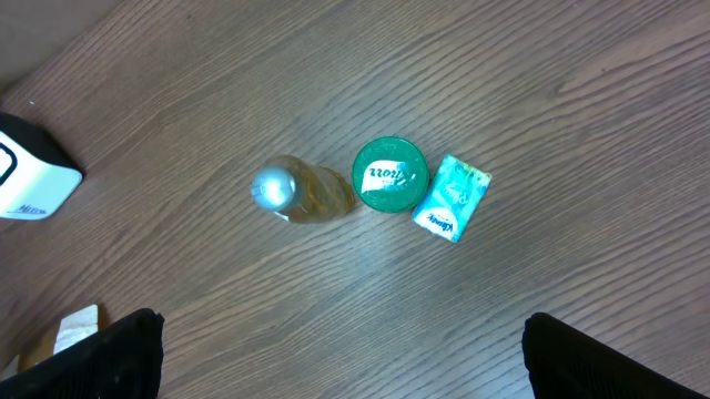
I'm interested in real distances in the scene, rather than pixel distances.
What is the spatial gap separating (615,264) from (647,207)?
62 mm

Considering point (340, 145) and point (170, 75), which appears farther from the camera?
point (170, 75)

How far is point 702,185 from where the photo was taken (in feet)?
1.091

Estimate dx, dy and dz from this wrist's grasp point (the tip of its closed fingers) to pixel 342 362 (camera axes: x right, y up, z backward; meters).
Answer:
(-0.010, -0.146, -0.299)

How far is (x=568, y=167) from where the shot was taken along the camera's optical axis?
0.354 meters

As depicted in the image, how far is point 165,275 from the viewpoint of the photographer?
1.427ft

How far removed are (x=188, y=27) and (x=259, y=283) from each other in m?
0.319

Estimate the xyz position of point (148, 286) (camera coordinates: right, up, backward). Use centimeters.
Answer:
(-25.0, -10.8, -43.9)

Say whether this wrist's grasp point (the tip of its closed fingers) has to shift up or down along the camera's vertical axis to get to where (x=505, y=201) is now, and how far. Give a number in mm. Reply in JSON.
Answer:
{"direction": "up", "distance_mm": 32}

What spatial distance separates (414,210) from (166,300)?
1.041 feet

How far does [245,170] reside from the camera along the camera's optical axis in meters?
0.417

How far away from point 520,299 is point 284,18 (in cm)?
39.8

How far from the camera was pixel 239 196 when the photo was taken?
418mm

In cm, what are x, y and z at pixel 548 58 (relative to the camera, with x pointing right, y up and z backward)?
(19.7, 14.1, -35.8)

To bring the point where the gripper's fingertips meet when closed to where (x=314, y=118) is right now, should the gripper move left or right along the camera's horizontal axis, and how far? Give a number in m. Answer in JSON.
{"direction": "left", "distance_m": 0.041}

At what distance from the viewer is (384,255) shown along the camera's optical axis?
386 mm

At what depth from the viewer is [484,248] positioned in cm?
36.7

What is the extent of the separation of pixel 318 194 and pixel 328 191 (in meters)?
0.027

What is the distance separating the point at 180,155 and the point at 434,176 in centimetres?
30.0

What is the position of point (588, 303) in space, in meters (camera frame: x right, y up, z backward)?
(0.232, -0.103, -0.349)

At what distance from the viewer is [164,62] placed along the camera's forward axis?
0.438 meters

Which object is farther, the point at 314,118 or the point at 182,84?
the point at 182,84

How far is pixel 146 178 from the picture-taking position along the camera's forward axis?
0.441 m

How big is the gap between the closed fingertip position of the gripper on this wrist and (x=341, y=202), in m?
0.249
